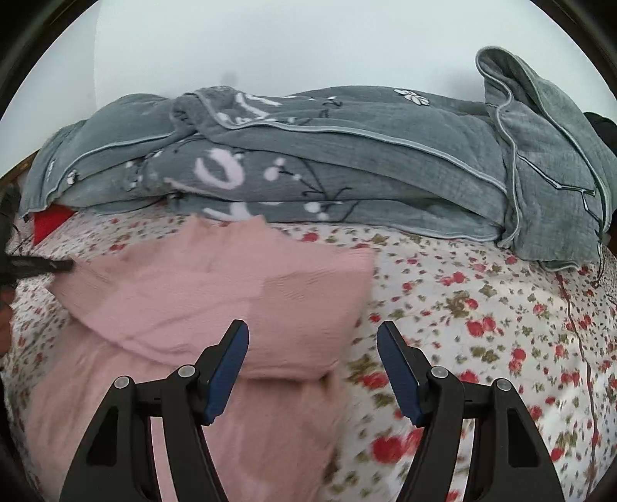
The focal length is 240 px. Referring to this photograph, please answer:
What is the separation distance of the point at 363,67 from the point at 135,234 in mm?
654

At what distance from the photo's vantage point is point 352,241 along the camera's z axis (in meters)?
0.313

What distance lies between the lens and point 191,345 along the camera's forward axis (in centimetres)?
16.6

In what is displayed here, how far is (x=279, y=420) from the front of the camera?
5.35 inches

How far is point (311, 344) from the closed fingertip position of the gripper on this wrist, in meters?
0.049

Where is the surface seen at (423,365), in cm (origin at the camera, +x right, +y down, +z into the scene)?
(4.0, 3.6, 7.3)

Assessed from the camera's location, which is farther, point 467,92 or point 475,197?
point 467,92

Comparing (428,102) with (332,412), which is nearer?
(332,412)

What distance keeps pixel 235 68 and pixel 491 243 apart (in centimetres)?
75.6

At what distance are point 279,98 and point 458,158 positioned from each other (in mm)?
385

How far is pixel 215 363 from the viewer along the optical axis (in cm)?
7.7

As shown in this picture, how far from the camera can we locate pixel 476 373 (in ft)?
0.508

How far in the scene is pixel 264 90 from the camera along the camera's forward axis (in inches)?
20.70

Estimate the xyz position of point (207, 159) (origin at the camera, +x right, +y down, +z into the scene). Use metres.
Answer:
(-0.173, -0.171, 0.338)

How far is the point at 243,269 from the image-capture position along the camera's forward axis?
264mm

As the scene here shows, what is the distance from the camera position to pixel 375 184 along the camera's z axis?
1.010 ft

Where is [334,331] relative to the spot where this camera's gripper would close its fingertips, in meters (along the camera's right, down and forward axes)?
(0.016, 0.016, 0.051)

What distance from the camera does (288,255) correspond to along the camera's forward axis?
0.279 meters

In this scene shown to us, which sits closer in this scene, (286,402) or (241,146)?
(286,402)

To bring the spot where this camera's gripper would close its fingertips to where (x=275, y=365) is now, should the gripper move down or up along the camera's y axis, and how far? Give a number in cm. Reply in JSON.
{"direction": "down", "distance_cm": 3.6}

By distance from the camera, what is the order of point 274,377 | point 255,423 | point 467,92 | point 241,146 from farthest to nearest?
point 467,92 → point 241,146 → point 274,377 → point 255,423

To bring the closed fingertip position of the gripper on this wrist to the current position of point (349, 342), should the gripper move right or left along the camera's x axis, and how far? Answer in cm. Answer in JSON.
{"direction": "right", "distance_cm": 3.1}

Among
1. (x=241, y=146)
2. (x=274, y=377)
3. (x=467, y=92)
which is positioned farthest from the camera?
(x=467, y=92)

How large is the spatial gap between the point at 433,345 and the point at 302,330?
118mm

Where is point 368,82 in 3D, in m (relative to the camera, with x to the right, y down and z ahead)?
(0.143, -0.461, 0.466)

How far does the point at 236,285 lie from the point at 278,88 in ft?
1.878

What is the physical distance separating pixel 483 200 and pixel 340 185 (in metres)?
0.213
